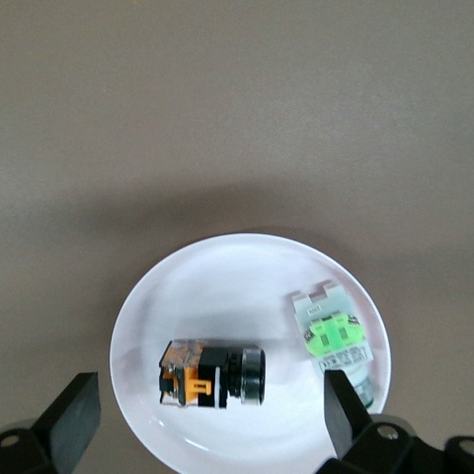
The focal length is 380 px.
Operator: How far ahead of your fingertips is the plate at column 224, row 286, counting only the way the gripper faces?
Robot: That'd be 9.6 centimetres.
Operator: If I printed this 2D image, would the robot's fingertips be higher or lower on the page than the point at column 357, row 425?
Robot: The robot's fingertips are higher in the 2D image.
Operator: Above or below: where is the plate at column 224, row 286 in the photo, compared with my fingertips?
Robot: The plate at column 224, row 286 appears above the fingertips in the photo.
